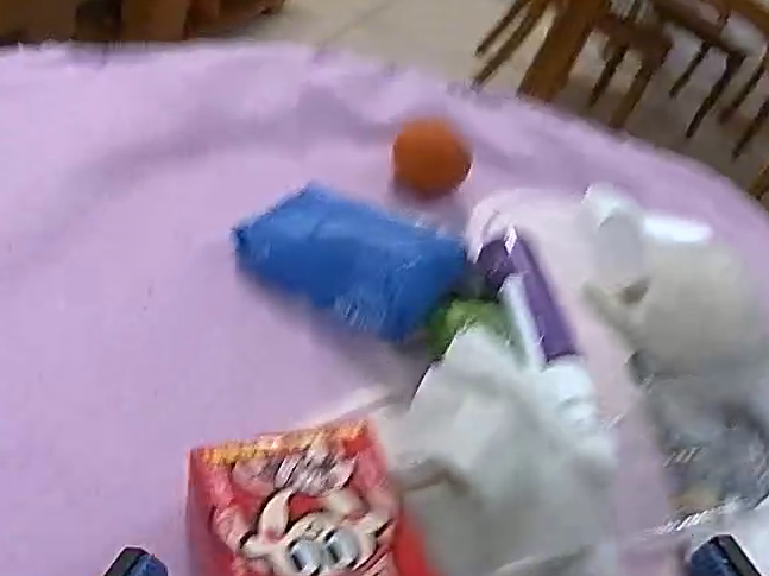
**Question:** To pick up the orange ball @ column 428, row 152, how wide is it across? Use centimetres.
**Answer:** To grasp the orange ball @ column 428, row 152, the gripper must open about 3.4 centimetres.

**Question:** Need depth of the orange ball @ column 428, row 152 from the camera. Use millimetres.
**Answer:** The orange ball @ column 428, row 152 has a depth from the camera of 305 millimetres.

